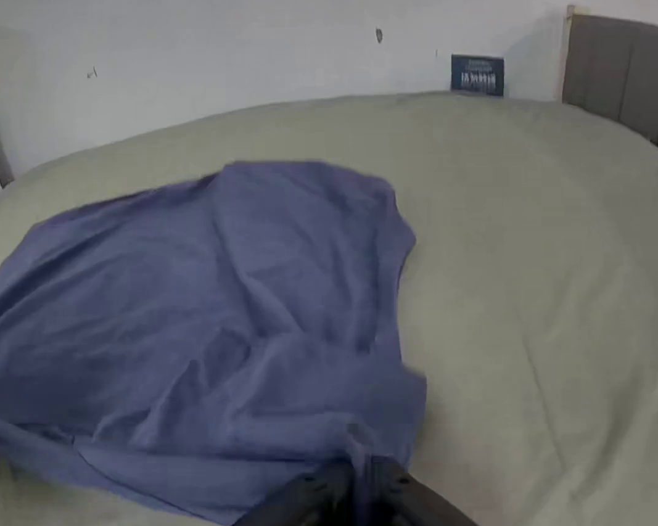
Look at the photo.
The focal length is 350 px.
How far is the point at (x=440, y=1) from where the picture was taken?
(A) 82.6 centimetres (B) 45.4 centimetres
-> (A) 82.6 centimetres
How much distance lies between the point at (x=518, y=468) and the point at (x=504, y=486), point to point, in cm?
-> 1.5 centimetres.
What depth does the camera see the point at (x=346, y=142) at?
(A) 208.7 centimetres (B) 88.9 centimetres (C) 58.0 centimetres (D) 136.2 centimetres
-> (C) 58.0 centimetres
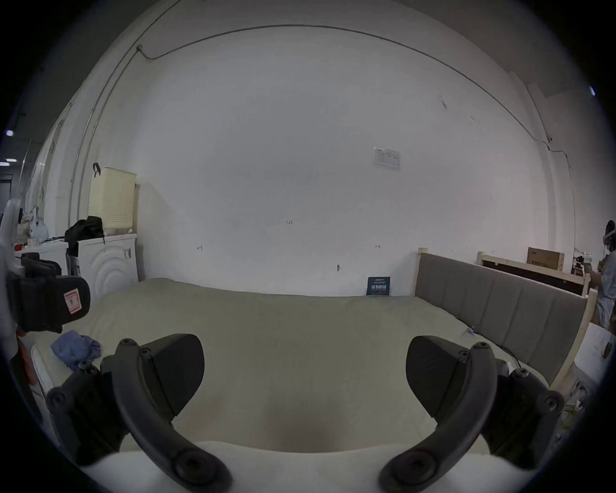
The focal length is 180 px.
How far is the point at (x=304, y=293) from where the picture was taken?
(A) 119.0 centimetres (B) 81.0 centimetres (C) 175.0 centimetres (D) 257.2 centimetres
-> (A) 119.0 centimetres
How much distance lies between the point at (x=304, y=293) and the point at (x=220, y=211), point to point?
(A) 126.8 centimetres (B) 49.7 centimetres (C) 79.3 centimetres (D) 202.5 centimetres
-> (C) 79.3 centimetres
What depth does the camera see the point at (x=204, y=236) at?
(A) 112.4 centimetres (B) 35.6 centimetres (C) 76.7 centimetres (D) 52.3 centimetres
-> (A) 112.4 centimetres
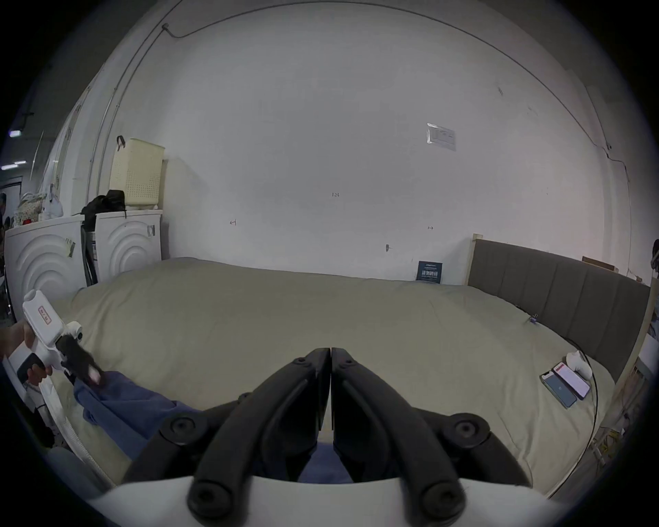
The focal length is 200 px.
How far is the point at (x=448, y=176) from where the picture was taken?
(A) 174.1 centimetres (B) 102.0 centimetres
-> (B) 102.0 centimetres
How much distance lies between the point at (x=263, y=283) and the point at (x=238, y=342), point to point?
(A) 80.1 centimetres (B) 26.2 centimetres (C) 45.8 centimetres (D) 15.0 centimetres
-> (C) 45.8 centimetres
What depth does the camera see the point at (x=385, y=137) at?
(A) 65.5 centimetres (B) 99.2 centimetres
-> (B) 99.2 centimetres
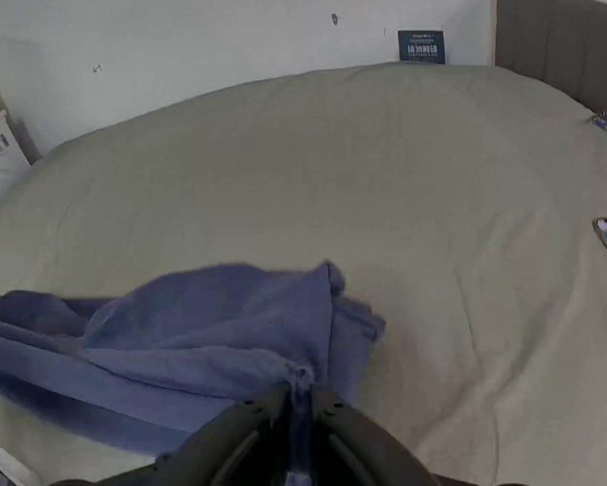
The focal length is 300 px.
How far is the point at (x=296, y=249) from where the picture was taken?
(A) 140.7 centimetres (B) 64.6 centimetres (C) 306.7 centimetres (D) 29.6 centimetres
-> (D) 29.6 centimetres
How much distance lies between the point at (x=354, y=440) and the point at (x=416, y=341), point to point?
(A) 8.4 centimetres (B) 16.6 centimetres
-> (B) 16.6 centimetres
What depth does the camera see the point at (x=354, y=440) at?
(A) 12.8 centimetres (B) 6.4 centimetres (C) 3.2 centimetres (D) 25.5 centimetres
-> (B) 6.4 centimetres
